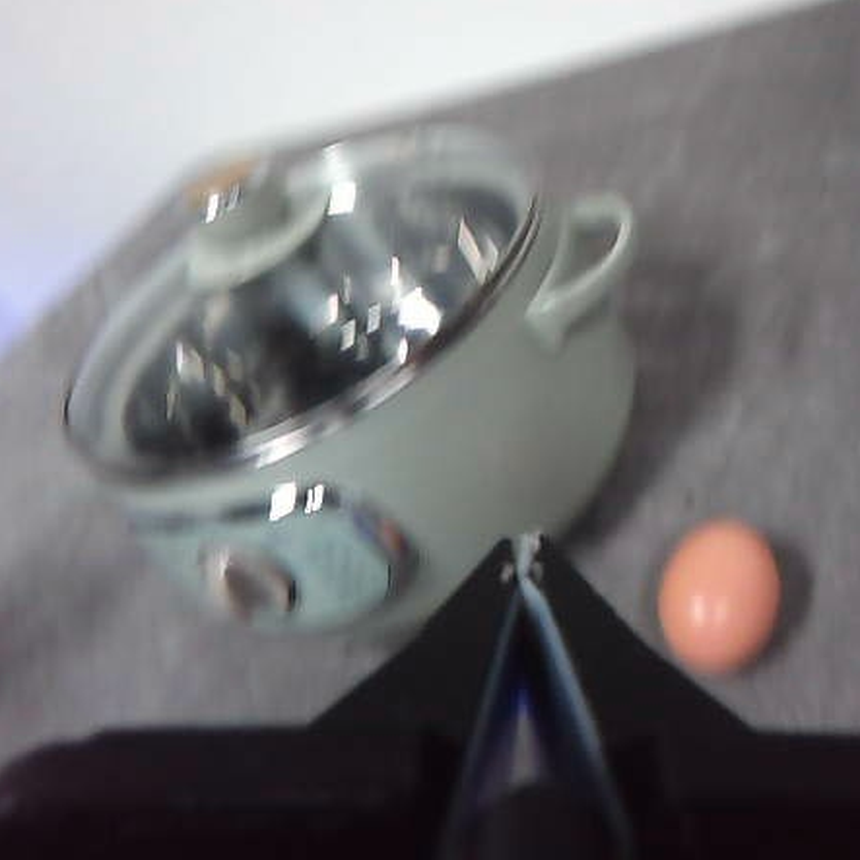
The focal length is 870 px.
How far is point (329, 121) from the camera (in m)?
1.00
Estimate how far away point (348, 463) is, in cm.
31.5
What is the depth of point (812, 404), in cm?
40.8
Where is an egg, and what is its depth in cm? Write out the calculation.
Pixel: (723, 577)
Opposite edges: (719, 521), (719, 672)
Size in pixels = 672 - 521 = 151 px
Actual size ≈ 5.8 cm
Depth = focal length * actual size / size in pixels = 870 * 5.8 / 151 = 33.4 cm
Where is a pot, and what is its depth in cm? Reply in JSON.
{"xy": [459, 344], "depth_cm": 31.9}
